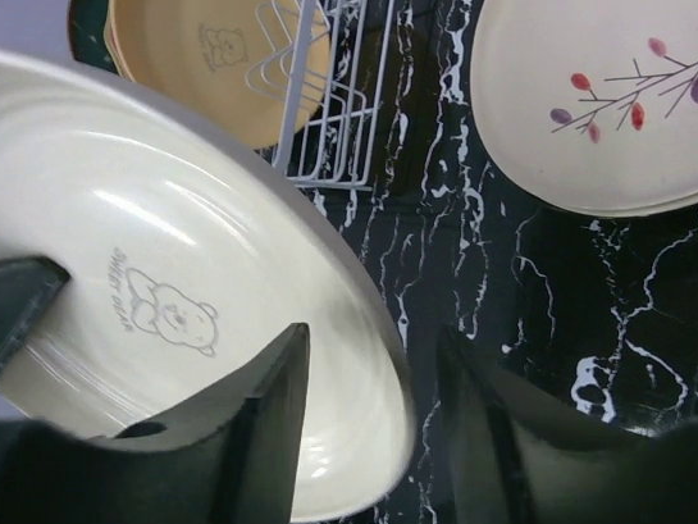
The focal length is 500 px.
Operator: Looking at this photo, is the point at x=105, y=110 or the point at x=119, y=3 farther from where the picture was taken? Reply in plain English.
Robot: The point at x=119, y=3, I'd say.
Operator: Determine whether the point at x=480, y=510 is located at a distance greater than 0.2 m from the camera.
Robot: no
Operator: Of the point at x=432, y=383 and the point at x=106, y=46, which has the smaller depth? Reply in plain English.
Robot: The point at x=432, y=383 is nearer the lens.
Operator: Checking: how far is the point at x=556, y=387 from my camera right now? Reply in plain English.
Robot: Roughly 0.296 m.
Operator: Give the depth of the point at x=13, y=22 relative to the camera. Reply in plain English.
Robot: That's 0.617 m.
